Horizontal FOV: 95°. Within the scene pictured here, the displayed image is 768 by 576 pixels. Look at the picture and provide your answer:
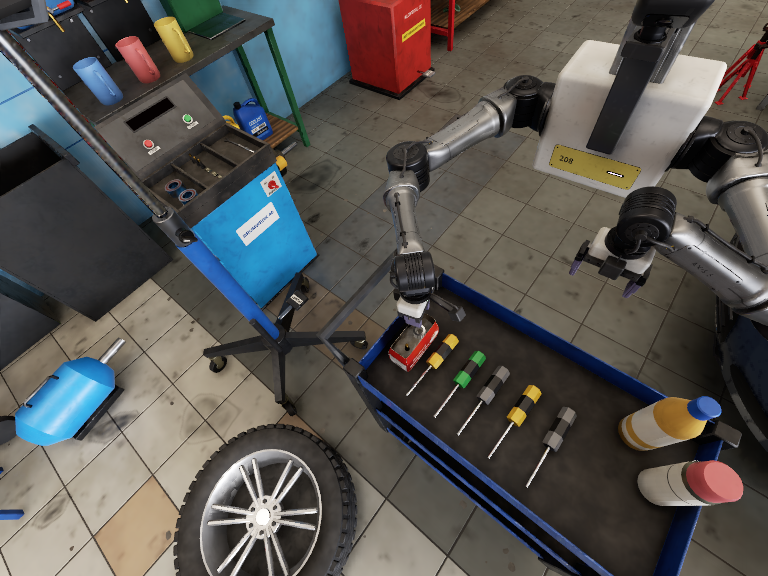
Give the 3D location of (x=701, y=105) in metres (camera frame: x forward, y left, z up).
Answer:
(0.697, -0.629, 0.362)

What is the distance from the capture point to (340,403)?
1.688 metres

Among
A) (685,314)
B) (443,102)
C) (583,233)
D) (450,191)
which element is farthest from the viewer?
(443,102)

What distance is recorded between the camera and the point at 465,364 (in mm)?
889

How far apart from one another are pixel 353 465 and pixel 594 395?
1.082m

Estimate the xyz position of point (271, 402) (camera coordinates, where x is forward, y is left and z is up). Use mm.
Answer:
(1729, 553, -563)

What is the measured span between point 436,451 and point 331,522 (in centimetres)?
50.0

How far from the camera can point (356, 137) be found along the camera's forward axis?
278.1 centimetres

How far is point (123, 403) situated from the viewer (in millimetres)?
1815

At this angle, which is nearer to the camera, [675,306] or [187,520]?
[187,520]

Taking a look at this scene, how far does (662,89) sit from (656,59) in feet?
0.531

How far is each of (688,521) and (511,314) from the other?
503 millimetres

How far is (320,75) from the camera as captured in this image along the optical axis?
310.9 cm

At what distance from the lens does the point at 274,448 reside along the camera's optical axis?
1.417 metres

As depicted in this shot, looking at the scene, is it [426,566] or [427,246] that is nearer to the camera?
[426,566]

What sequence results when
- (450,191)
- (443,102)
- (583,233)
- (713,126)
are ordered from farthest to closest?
(443,102)
(450,191)
(583,233)
(713,126)

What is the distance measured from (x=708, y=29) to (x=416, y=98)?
8.477 ft

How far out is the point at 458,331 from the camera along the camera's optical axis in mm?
957

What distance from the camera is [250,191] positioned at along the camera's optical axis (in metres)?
1.561

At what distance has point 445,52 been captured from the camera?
3.319 m

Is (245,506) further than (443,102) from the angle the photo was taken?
No

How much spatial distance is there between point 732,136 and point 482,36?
3.423 metres

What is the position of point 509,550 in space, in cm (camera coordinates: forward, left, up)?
(132.4, -47.2, -98.8)
